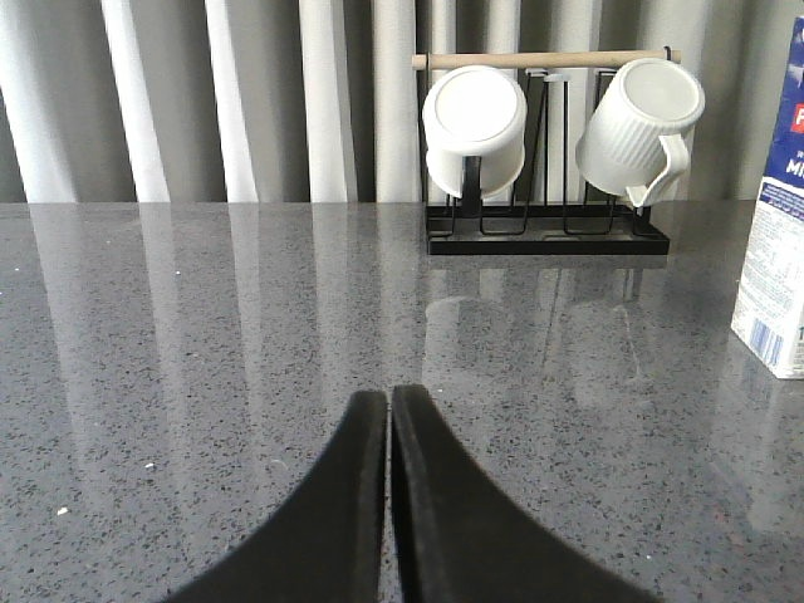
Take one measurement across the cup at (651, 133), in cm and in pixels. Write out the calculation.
Actual span ≈ 8.6 cm
Opposite edges: (598, 106), (689, 153)
Span in pixels = √((689 − 598)² + (153 − 106)²) = 102 px
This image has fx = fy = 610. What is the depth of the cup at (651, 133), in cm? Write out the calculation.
Distance = focal length × actual span / span in pixels = 610 × 8.6 / 102 = 51.4 cm
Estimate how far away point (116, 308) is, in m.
0.486
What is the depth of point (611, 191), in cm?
57.3
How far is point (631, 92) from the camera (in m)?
0.510
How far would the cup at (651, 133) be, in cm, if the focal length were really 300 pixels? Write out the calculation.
Distance = focal length × actual span / span in pixels = 300 × 8.6 / 102 = 25.3 cm
